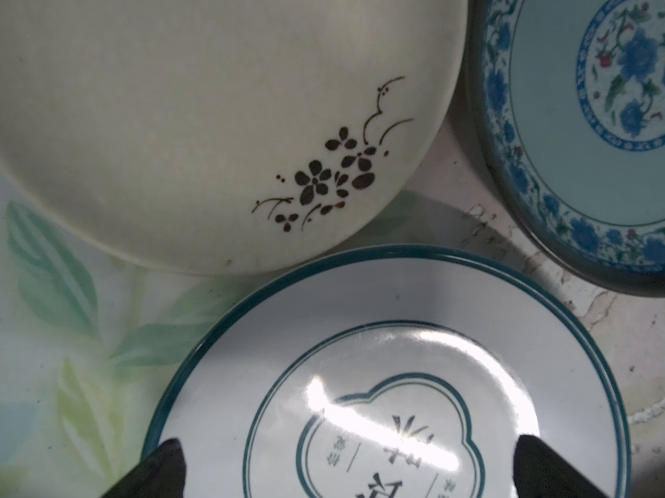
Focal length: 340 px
What's the fingertip-to-target distance if the target is the plate at (348, 408)? Reply in plain English.
The plate at (348, 408) is 4.0 cm away.
